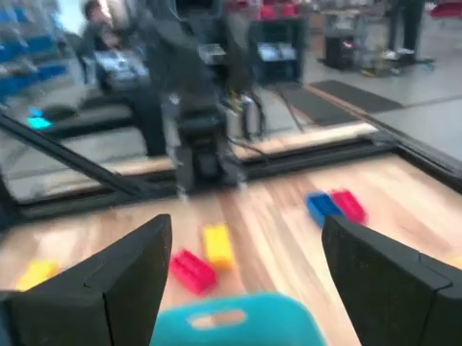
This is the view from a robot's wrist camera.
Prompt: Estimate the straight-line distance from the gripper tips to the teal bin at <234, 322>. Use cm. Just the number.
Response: 19.3

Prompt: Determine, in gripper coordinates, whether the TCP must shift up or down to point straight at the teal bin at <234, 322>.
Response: down

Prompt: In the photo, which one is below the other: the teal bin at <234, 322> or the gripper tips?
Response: the teal bin at <234, 322>

